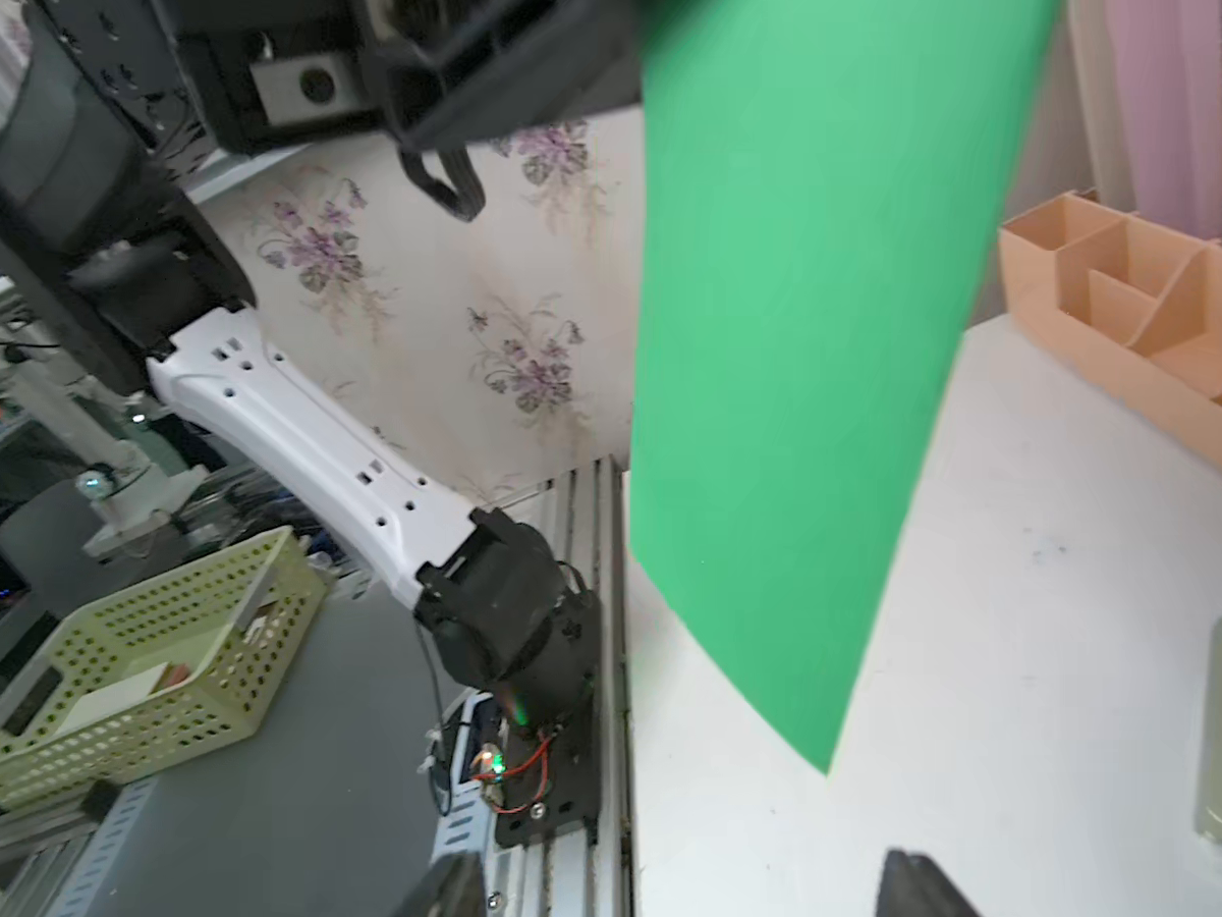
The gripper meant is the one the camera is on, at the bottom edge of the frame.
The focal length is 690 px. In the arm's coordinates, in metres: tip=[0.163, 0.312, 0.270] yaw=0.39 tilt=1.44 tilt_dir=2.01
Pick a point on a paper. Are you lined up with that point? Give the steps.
Paper: pixel (842, 59)
Where the gripper would land if it went straight down: below the picture
Gap right in the picture ≈ 0.047 m
Gap up in the picture ≈ 0.025 m
Picture right, in the arm's axes = (cos(yaw), sin(yaw)) = (cos(0.39), sin(0.39)) = (0.925, 0.380)
Picture up, in the arm's axes = (-sin(yaw), cos(yaw)) = (-0.380, 0.925)
Move = gap right × picture right + gap up × picture up = 0.047 × (0.925, 0.380) + 0.025 × (-0.380, 0.925) = (0.034, 0.041) m
Target = tip + move = (0.163, 0.312) + (0.034, 0.041) = (0.197, 0.353) m
Distance to move = √(0.034² + 0.041²) = 0.053 m
Lined up (within 0.02 m)? 0.053 ≥ 0.02, so no
